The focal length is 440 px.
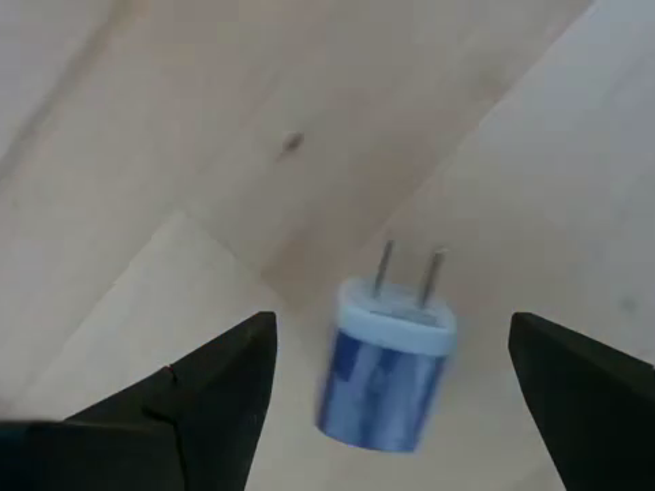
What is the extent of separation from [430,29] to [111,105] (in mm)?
86

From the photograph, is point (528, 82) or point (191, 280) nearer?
point (528, 82)

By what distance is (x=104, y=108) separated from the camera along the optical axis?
4.81 inches

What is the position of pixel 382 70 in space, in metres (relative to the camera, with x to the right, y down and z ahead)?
(0.014, -0.044, 0.112)

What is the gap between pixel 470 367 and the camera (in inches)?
4.97

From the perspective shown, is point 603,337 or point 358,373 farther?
point 603,337

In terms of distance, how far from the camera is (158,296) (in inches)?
5.23

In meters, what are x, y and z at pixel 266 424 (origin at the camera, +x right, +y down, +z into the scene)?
(-0.019, 0.056, 0.138)

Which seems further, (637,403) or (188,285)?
(188,285)

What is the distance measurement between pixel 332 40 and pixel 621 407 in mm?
100

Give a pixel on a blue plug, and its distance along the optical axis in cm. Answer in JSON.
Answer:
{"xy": [386, 367], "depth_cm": 9.8}

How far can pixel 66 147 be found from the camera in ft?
0.41

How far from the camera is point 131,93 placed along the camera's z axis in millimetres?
121

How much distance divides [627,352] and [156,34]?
155 mm

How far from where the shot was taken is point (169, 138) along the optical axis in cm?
12.2

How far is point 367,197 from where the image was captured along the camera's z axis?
11.9cm

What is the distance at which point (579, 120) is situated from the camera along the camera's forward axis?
4.27 inches

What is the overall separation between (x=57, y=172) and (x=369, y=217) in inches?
3.48
